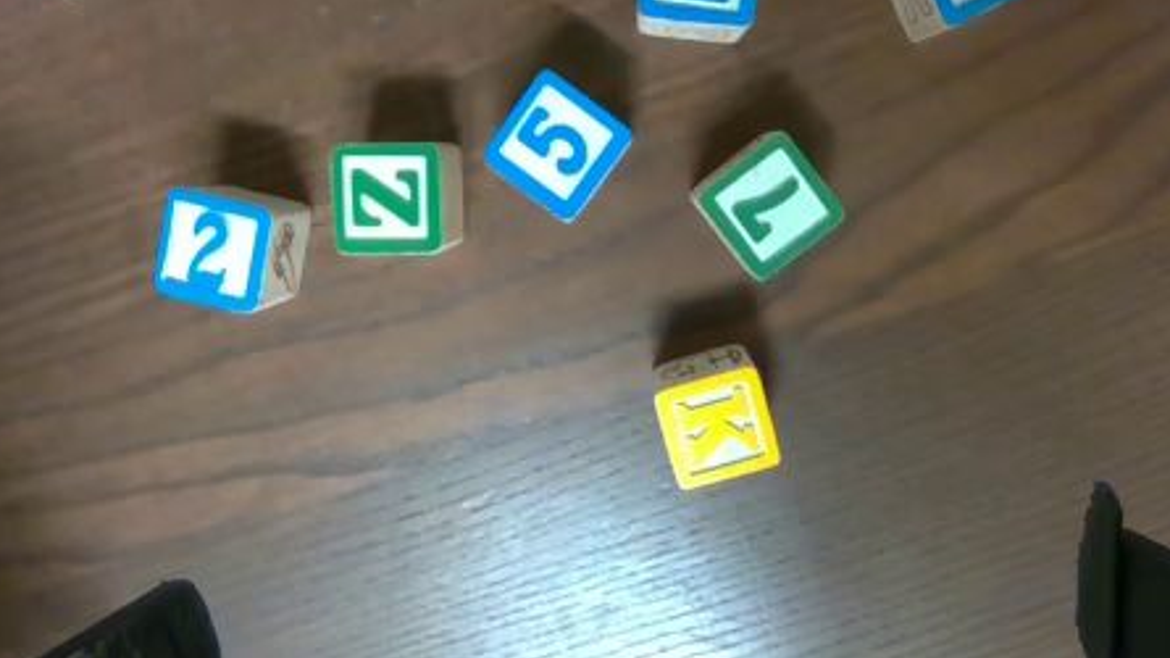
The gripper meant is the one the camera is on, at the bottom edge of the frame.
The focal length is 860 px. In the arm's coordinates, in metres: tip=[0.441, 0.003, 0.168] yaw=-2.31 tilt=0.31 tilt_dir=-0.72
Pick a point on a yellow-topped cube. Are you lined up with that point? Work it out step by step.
Yellow-topped cube: pixel (711, 401)
Going straight down, the gripper lands at: (628, 359)
Error right in the image ≈ 0.024 m
Error up in the image ≈ -0.007 m
Image right, in the arm's axes = (cos(yaw), sin(yaw)) = (cos(-2.31), sin(-2.31)) = (-0.674, -0.739)
Image up, in the arm's axes = (-sin(yaw), cos(yaw)) = (0.739, -0.674)
Move = error right × image right + error up × image up = 0.024 × (-0.674, -0.739) + (-0.007) × (0.739, -0.674) = (-0.021, -0.013) m
New position = tip + move = (0.441, 0.003) + (-0.021, -0.013) = (0.420, -0.010) m
Distance to move = √((-0.021)² + (-0.013)²) = 0.025 m
Lined up (within 0.02 m)? 0.025 ≥ 0.02, so no
